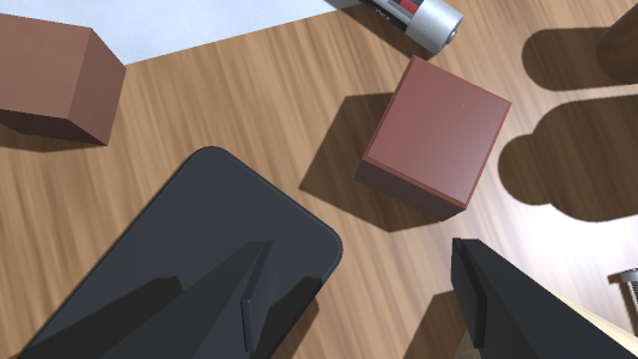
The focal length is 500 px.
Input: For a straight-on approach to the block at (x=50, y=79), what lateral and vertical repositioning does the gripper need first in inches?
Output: left: 4.4, up: 1.8
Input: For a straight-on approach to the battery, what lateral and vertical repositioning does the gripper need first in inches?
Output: right: 0.7, up: 2.9
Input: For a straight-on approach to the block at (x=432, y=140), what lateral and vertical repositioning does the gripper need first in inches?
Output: right: 1.0, up: 0.9
